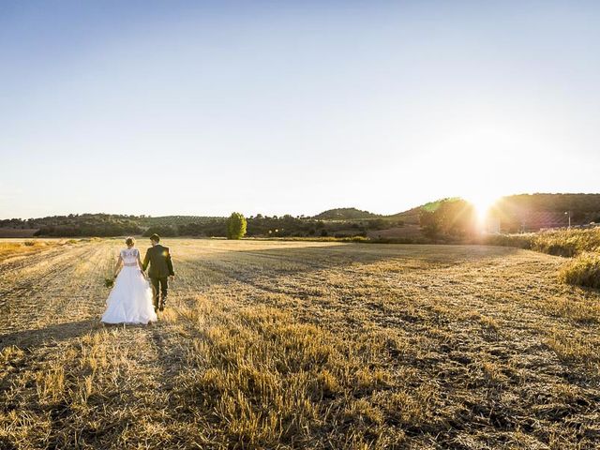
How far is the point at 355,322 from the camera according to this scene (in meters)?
9.87

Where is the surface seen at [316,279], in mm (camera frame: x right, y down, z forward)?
(779, 2602, 17766)

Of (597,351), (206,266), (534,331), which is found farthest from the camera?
(206,266)

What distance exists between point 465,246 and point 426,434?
4741 centimetres

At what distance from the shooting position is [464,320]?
9.88 m

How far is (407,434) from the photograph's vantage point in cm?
468

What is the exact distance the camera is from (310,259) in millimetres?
28969

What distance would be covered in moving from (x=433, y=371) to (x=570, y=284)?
10954 millimetres

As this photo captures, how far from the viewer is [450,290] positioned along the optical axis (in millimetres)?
14297

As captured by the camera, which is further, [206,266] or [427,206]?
[427,206]

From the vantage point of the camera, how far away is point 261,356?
23.2 feet

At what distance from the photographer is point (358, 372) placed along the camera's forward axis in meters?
6.27

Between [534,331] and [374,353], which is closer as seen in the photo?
[374,353]

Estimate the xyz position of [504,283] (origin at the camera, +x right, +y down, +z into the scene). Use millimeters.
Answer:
(8344, 2387, 15250)

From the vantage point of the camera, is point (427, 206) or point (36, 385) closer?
point (36, 385)

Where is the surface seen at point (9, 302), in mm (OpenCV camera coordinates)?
(-10547, 2811, 13609)

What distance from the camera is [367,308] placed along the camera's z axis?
1141cm

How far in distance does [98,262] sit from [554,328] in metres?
28.8

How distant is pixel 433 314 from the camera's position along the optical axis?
1050cm

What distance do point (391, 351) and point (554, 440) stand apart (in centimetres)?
340

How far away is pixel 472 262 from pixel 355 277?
33.3 feet

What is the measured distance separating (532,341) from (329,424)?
5.55 metres

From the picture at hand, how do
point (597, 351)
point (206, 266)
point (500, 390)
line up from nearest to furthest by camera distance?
1. point (500, 390)
2. point (597, 351)
3. point (206, 266)
